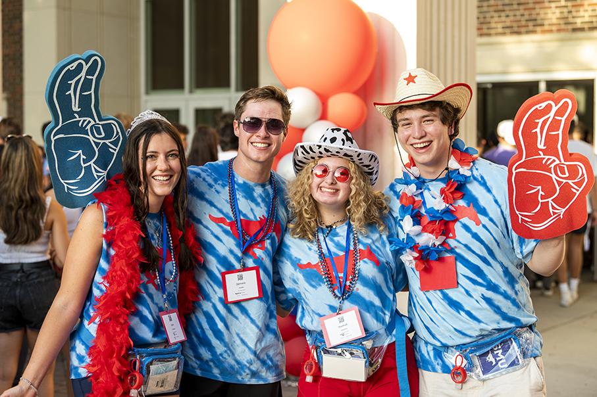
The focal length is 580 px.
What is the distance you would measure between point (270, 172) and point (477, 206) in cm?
90

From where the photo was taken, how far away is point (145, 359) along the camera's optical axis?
205 centimetres

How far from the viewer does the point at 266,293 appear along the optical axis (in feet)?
7.83

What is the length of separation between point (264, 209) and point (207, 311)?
48 centimetres

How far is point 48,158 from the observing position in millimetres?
2102

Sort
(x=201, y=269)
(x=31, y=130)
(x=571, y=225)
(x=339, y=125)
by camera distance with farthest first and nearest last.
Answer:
(x=31, y=130) > (x=339, y=125) > (x=201, y=269) > (x=571, y=225)

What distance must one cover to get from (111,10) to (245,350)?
8002 millimetres

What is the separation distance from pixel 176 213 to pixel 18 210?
5.31ft

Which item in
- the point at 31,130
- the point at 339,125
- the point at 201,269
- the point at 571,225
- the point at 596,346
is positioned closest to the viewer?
the point at 571,225

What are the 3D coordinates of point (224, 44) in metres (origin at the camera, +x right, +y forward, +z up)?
(-1.19, 9.34, 2.47)

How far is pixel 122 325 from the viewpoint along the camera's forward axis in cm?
202

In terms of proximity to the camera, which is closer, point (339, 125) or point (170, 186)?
point (170, 186)

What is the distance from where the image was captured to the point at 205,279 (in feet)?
7.75

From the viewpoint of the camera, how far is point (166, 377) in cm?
210

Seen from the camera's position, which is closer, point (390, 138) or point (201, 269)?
point (201, 269)

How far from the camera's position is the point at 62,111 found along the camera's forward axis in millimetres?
2084

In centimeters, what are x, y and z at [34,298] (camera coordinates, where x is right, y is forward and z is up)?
(-152, 337, -58)

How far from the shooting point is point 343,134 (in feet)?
7.88

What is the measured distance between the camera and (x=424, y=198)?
223 cm

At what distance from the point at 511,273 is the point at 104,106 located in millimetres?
7891

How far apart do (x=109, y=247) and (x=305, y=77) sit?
2.01 meters

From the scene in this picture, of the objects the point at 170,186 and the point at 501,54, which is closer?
the point at 170,186

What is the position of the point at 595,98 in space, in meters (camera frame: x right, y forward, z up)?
(4.19, 8.23, 1.41)
